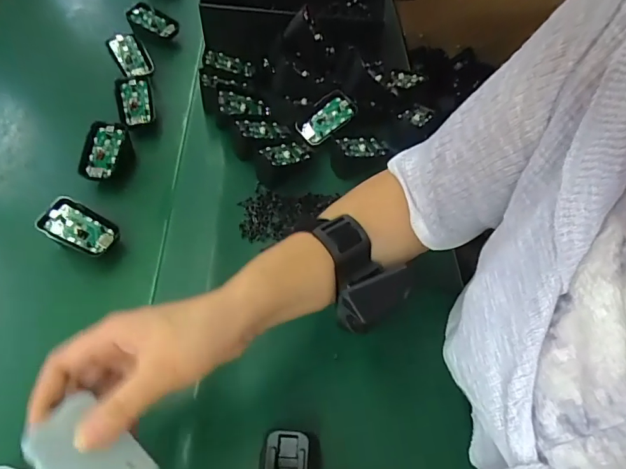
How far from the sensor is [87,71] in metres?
1.283

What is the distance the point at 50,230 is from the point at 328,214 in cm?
27.5

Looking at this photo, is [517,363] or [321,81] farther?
[321,81]

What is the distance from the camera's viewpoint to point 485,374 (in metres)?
0.241

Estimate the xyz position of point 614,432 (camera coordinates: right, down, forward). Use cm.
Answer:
(12.9, 8.5, 18.1)

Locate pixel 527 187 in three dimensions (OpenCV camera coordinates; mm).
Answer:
(119, -25, 248)

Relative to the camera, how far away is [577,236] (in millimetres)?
197

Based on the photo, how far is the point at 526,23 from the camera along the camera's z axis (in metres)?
0.954

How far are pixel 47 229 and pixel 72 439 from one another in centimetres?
25.6

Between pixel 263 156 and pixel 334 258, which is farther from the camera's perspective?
pixel 263 156

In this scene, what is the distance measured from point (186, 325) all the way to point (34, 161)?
1229mm

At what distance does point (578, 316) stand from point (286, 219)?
1.046 ft

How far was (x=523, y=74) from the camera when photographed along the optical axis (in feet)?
0.839

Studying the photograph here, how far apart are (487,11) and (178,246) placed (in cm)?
80.5

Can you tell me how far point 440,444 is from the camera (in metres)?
0.335

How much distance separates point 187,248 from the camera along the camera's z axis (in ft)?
1.818

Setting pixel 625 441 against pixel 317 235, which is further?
pixel 317 235

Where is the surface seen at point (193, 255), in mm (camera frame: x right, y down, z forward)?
(-150, 27, 556)

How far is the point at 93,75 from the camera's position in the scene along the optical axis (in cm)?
129.3

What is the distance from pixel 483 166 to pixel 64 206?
38.9 cm

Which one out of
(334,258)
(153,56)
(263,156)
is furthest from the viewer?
(153,56)

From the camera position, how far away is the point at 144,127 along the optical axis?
1.802 ft

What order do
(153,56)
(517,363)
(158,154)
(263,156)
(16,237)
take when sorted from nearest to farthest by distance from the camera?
(517,363) < (263,156) < (158,154) < (153,56) < (16,237)
